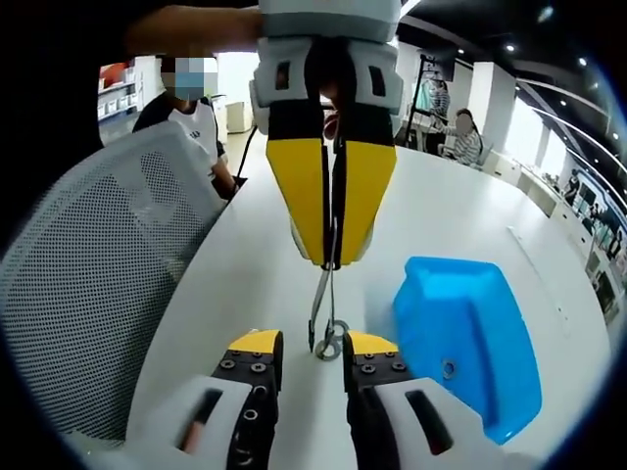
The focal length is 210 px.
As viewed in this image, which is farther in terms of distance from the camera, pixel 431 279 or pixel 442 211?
pixel 442 211

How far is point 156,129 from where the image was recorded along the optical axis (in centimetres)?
17.5

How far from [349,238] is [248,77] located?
15.351 feet

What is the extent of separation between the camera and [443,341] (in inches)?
5.78

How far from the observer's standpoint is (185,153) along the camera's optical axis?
221 mm

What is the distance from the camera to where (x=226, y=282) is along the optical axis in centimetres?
18.7

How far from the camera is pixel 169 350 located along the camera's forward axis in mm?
124

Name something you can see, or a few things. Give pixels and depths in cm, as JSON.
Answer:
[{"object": "blue plastic container", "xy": [469, 333], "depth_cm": 15.0}]

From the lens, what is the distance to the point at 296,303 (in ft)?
0.58

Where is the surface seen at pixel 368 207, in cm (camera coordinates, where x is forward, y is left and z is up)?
(7.0, -1.9, 1.1)

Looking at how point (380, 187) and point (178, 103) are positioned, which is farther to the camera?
point (178, 103)

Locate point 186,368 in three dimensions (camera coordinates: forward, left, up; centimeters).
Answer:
(11.6, 10.2, -10.2)

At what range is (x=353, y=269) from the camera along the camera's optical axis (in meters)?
0.21

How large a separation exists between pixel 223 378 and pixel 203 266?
162 millimetres

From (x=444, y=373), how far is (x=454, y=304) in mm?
80

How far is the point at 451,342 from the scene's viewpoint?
14.5cm

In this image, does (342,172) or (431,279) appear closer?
(342,172)

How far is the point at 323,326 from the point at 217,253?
5.54 inches
